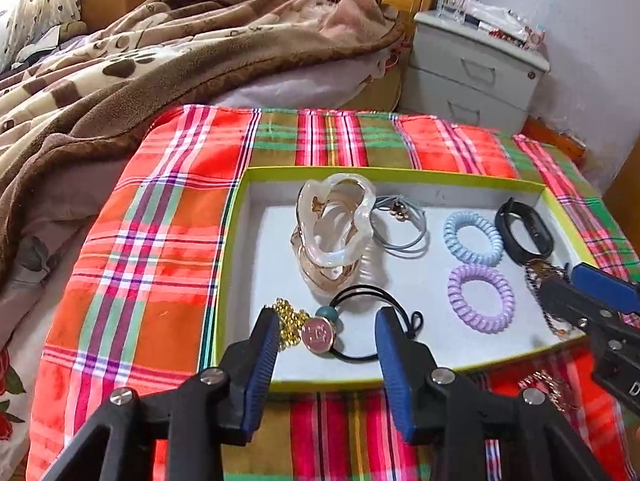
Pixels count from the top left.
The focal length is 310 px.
Along the camera's viewing axis, the pink charm @ (317, 331) is 6.5 inches out.
The true width of the pink charm @ (317, 331) is 0.7 inches.
Seen from the camera, the plaid cloth @ (326, 474) lies at a depth of 4.9 inches.
